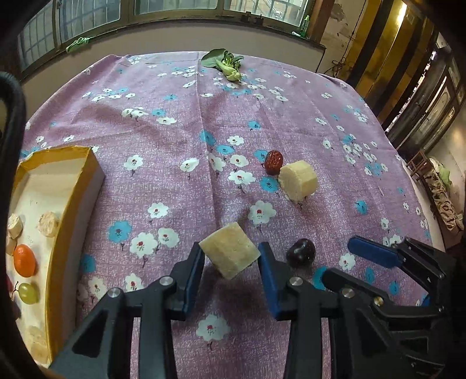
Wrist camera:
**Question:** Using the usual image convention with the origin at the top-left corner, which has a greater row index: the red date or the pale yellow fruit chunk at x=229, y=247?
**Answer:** The pale yellow fruit chunk

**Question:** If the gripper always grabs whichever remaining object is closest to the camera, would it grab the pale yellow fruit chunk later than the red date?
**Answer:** No

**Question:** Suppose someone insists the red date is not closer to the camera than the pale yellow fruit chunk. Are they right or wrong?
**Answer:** Right

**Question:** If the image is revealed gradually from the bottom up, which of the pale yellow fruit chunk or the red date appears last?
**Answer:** The red date

